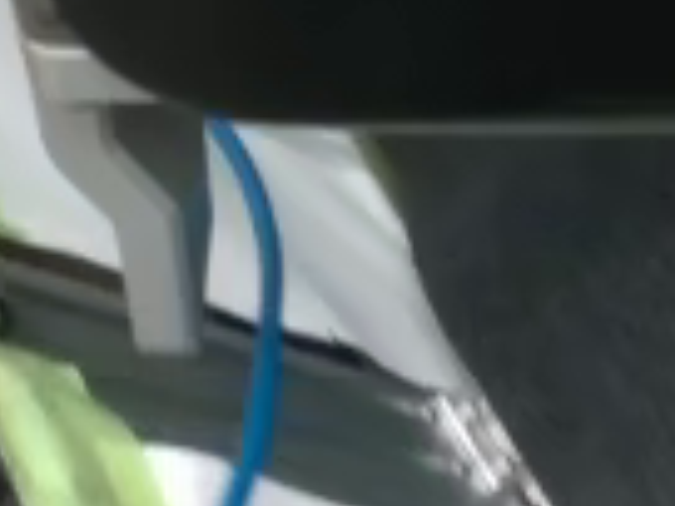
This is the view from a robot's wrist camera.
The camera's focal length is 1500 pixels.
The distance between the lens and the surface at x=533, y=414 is 68 cm.
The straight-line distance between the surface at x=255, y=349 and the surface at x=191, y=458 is 12 cm.
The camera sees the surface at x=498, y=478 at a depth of 66 cm.
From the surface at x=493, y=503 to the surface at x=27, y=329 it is 28 cm.
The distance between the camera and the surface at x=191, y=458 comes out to 43 cm.
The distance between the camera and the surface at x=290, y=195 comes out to 72 cm.
